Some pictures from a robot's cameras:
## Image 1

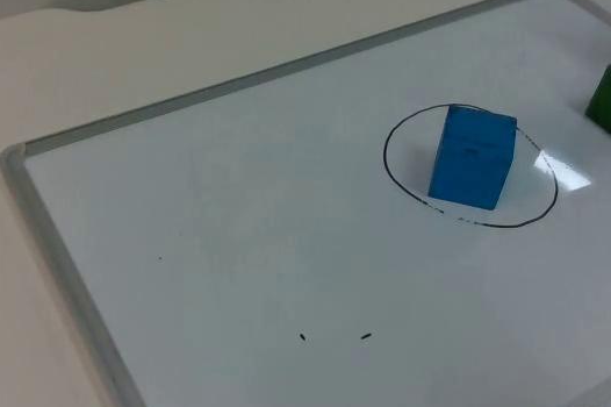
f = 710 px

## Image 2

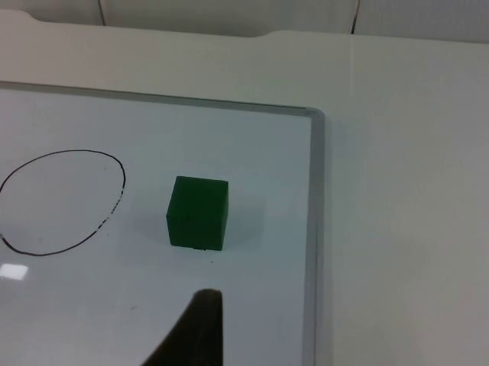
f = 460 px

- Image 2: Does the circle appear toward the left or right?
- left
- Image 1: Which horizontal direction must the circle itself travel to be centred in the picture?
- left
